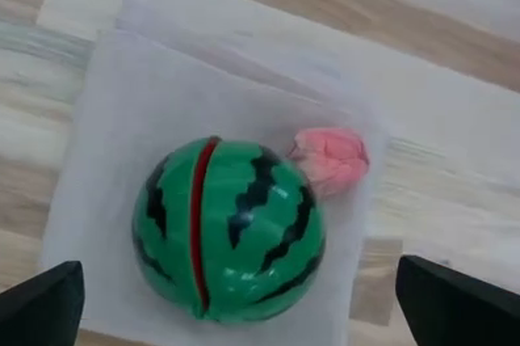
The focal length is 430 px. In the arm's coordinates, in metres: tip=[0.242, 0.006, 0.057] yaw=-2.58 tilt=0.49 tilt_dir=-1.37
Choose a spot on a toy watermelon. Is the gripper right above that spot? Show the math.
Toy watermelon: pixel (226, 230)
Going straight down, the gripper lands at: (233, 276)
Gap right in the picture ≈ -0.002 m
Gap up in the picture ≈ 0.013 m
Picture right, in the arm's axes = (cos(yaw), sin(yaw)) = (cos(-2.58), sin(-2.58)) = (-0.846, -0.533)
Picture up, in the arm's axes = (-sin(yaw), cos(yaw)) = (0.533, -0.846)
Move = gap right * picture right + gap up * picture up = -0.002 * (-0.846, -0.533) + 0.013 * (0.533, -0.846) = (0.009, -0.010) m
New position = tip + move = (0.242, 0.006) + (0.009, -0.010) = (0.251, -0.004) m
Length of the move = sqrt(0.009^2 + (-0.010)^2) = 0.013 m
Lined up (within 0.02 m)? 0.013 < 0.02, so yes
